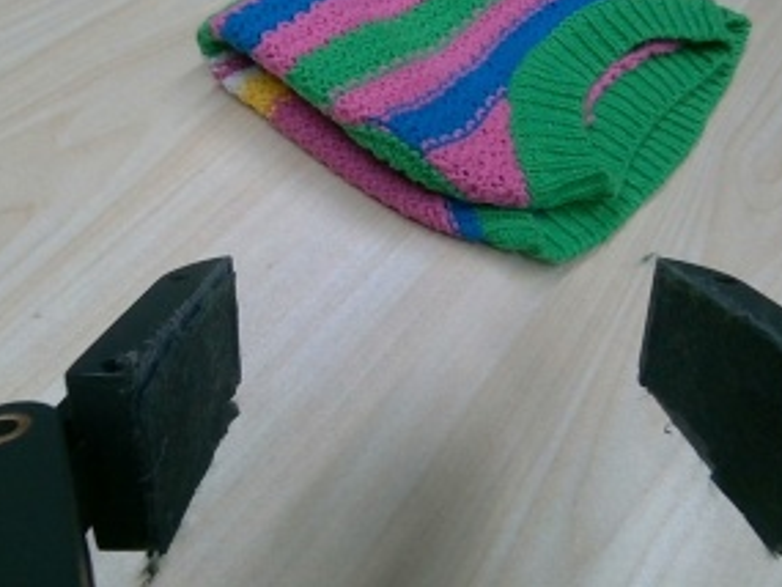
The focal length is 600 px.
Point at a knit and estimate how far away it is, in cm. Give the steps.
Pixel: (492, 67)
Edges: (234, 96), (723, 96)
Size in the image = 723 − 234 = 489 px
Real size ≈ 16.5 cm
Depth = focal length × real size ÷ size in the image = 600 × 16.5 ÷ 489 = 20.2 cm
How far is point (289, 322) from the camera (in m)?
0.15
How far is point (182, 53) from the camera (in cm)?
20.7
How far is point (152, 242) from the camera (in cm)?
16.6
